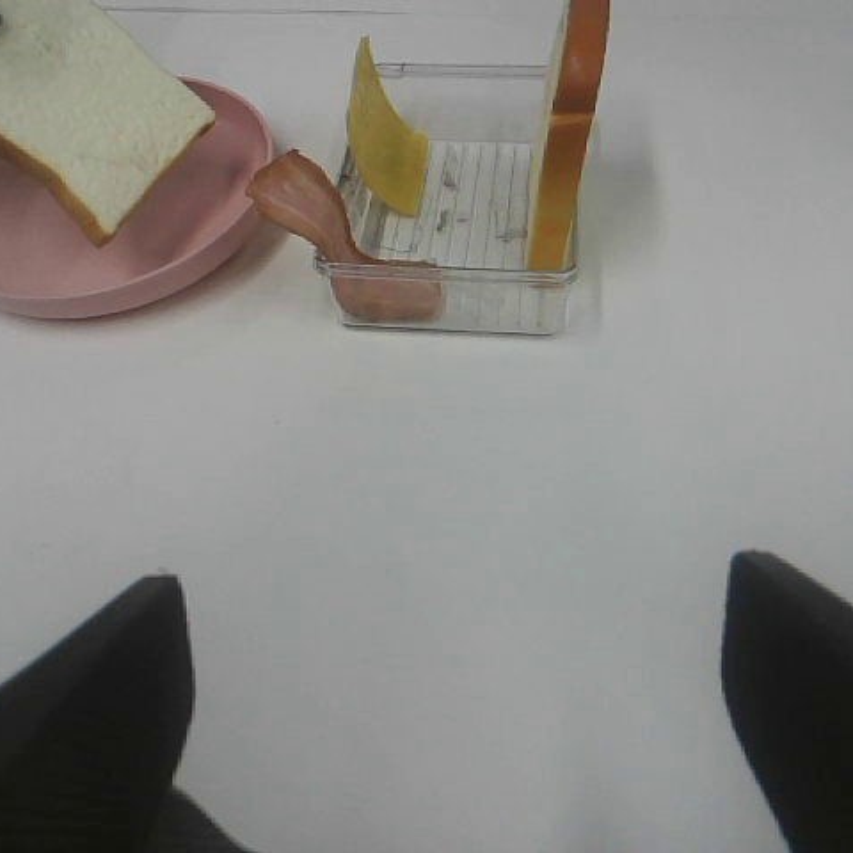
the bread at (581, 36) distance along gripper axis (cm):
32.9
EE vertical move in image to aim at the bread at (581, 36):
up
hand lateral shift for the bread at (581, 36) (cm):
6.9 to the right
